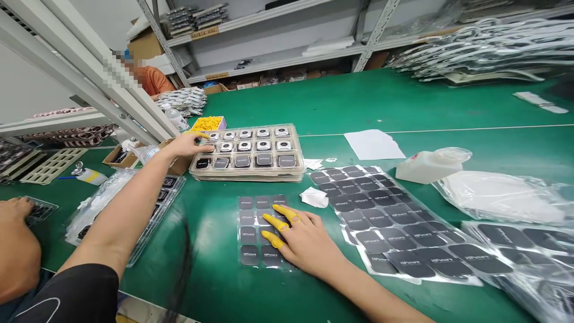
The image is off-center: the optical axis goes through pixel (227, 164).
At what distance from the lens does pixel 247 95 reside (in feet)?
3.099

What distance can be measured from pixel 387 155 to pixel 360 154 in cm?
5.6

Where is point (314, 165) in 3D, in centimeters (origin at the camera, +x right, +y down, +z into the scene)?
(24.7, 0.5, 40.5)

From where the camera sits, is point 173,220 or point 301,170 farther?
point 173,220

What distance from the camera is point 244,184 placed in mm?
414

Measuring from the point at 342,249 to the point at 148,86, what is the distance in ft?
4.835

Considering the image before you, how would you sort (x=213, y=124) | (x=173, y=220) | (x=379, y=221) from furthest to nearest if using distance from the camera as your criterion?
1. (x=213, y=124)
2. (x=173, y=220)
3. (x=379, y=221)

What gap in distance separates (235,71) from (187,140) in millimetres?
1730

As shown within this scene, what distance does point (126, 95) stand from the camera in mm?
426

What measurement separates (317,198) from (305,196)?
2.4cm

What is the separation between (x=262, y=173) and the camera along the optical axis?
0.360 meters

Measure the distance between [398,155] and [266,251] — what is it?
0.461 metres

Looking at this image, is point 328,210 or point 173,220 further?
point 173,220

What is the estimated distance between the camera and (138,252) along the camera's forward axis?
337 mm

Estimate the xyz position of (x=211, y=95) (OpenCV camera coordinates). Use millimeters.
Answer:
(-131, -762, 1204)

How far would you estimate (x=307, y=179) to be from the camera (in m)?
0.383

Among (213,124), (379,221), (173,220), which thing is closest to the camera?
(379,221)

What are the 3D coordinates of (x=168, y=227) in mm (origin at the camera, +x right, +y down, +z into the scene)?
(-163, 229, 391)

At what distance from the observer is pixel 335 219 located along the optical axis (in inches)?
12.11

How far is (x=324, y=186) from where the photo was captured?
1.180ft

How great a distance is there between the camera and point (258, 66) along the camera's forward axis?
1461mm

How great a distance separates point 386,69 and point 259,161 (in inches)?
38.16

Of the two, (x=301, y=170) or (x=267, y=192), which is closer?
(x=301, y=170)
